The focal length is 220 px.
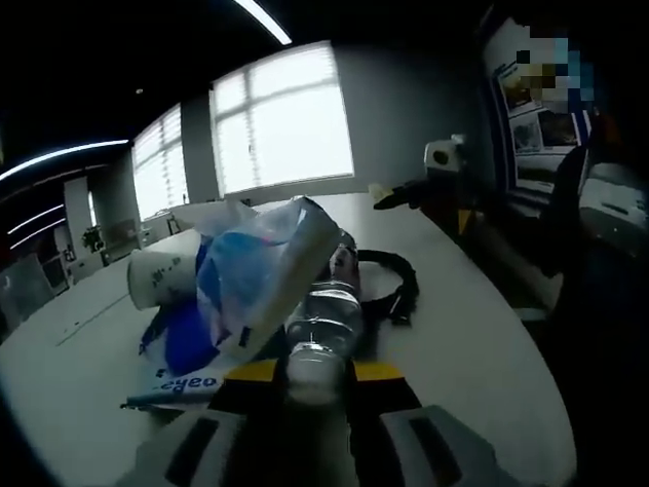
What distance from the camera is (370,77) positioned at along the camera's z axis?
5.776 ft

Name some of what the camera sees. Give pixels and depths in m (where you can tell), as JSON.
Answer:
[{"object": "crumpled plastic bag", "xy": [246, 270], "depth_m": 0.106}, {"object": "black cable coil", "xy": [397, 281]}, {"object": "clear plastic bottle", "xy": [326, 325]}, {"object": "white paper cup", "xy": [159, 275], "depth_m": 0.177}, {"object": "pen", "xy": [149, 401]}]

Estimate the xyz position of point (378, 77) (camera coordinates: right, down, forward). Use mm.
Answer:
(571, -1749, 1736)

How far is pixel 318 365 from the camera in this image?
0.310 ft

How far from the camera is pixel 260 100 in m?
2.179

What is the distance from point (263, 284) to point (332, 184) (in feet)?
7.422

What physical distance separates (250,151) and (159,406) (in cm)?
278.4

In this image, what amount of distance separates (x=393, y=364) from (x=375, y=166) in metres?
2.185

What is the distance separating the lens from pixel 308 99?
6.776 feet

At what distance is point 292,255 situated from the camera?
4.19 inches

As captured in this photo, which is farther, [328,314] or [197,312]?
[197,312]

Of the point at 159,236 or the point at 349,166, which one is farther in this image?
the point at 159,236

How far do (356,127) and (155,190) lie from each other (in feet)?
11.618

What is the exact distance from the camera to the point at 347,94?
74.59 inches

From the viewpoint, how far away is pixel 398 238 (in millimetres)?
400

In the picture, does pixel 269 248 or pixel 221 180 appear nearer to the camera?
pixel 269 248

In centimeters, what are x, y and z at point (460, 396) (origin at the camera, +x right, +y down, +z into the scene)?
(8.5, 9.1, 8.9)

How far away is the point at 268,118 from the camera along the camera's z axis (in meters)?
2.237
